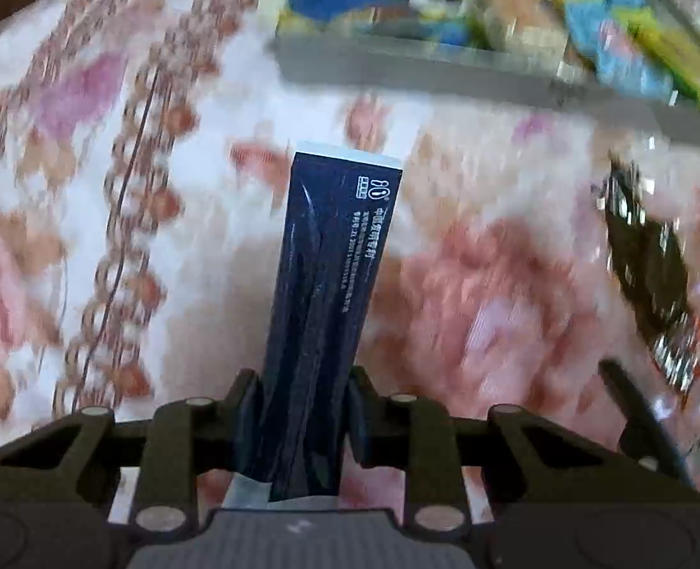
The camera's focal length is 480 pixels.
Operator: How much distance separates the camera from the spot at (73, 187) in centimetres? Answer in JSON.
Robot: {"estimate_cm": 23.3}
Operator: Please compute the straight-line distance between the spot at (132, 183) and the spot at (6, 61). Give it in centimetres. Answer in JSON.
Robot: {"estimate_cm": 25.4}
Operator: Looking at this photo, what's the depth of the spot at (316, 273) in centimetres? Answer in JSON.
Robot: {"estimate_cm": 10.8}
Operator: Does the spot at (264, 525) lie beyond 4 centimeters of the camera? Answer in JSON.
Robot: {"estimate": true}
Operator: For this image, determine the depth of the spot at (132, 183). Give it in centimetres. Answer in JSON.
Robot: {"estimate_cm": 23.4}
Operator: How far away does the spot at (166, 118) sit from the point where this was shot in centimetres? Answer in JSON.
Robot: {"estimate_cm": 24.2}
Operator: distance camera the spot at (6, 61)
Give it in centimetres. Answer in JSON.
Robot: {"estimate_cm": 31.2}
